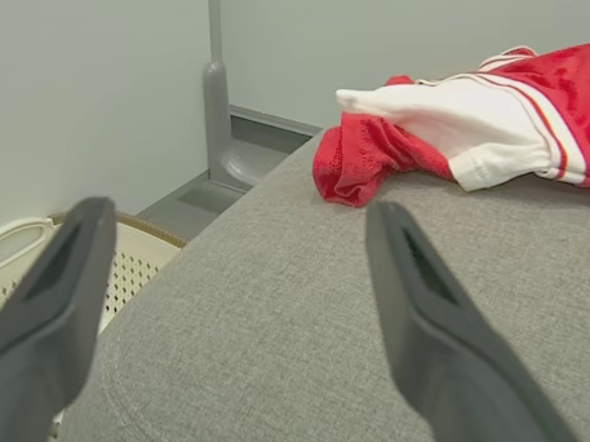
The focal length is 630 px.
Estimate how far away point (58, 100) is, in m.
0.70
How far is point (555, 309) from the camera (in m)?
0.28
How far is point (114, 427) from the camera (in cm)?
28.3
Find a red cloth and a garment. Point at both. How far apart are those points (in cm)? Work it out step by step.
Red cloth: at (367, 150), depth ≈ 35.3 cm
Garment: at (562, 114), depth ≈ 35.3 cm
Difference across the image ≈ 11.3 cm
Depth difference = 35.3 − 35.3 = 0.0 cm
Distance = √(difference across the image² + depth difference²) = √(11.3² + 0.0²) = 11.3 cm
